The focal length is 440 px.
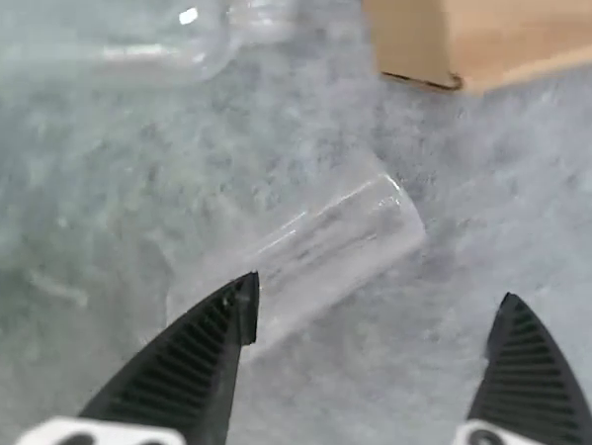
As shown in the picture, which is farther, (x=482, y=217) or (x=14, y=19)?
(x=482, y=217)

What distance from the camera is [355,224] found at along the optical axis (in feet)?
0.63

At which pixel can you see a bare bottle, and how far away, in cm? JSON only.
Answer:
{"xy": [327, 247], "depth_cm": 19.4}

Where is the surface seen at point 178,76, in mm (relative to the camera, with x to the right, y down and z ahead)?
(-40, -50, 154)

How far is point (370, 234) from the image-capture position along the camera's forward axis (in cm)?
19.7

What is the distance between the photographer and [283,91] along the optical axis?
165mm

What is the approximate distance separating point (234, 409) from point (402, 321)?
0.09 metres

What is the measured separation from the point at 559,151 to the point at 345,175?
4.22 inches

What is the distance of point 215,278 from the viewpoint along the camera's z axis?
186 millimetres

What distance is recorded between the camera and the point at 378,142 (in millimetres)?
182

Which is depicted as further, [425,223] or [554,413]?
[425,223]

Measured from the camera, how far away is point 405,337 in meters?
0.22

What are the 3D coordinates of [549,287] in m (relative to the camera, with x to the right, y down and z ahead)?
(0.136, 0.035, 0.237)

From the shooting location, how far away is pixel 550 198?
216mm

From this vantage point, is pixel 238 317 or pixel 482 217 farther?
pixel 482 217

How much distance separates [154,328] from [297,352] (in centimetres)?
6.6

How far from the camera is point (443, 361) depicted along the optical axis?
0.24 meters

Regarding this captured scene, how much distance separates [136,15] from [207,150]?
0.05 metres
